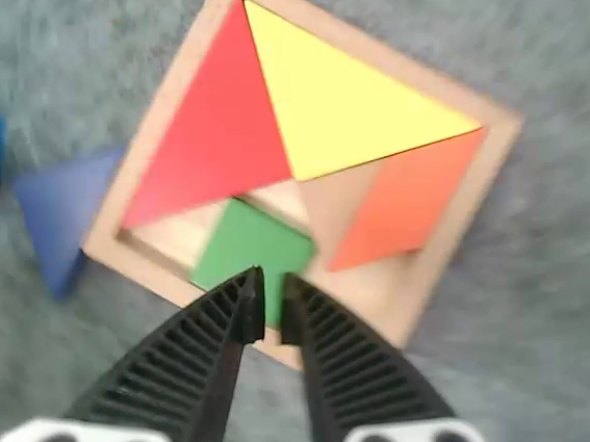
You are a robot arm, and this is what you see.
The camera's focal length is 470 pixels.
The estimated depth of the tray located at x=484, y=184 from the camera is 0.178 meters.
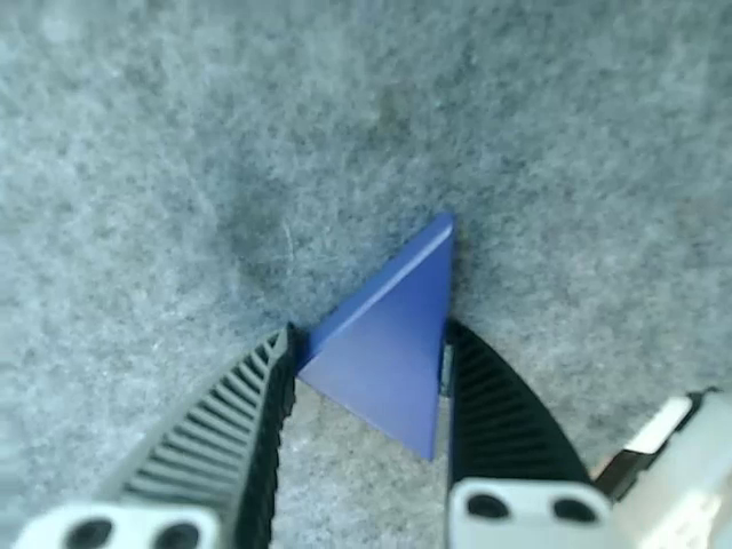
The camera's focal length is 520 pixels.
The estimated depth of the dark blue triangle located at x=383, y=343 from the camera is 0.105 meters.
